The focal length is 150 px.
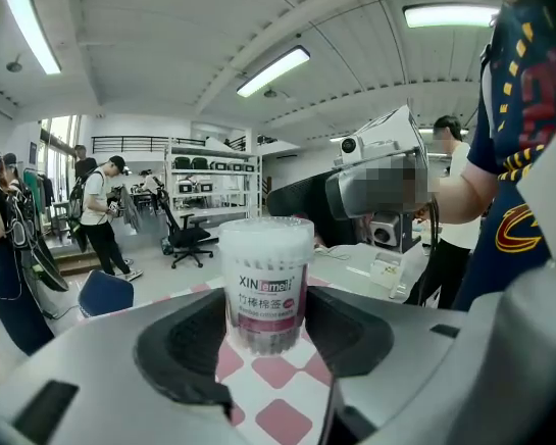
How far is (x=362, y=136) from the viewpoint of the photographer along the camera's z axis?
0.15m

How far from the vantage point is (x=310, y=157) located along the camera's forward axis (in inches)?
228.87

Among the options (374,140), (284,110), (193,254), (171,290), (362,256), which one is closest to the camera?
(374,140)

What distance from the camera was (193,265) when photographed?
2.09 metres

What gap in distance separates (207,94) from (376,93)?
3.08 meters

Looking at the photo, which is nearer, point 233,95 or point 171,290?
point 171,290

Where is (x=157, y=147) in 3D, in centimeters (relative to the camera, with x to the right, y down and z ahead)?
(-607.9, -379.8, 598.5)

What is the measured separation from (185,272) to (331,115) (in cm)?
445.1

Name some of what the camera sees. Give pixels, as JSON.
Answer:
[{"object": "container", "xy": [266, 285]}]

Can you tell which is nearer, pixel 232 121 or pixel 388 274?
pixel 388 274

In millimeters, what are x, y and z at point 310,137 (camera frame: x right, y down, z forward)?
(1183, -2984, 4936)

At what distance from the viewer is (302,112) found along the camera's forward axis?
3.10m

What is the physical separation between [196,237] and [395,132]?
2.35m

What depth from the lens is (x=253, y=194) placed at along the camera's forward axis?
3932 millimetres

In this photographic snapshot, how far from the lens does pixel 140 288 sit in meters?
1.43

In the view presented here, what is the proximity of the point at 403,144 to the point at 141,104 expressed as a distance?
12.667 feet

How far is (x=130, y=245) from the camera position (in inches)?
96.51

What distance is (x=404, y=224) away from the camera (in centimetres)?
13.5
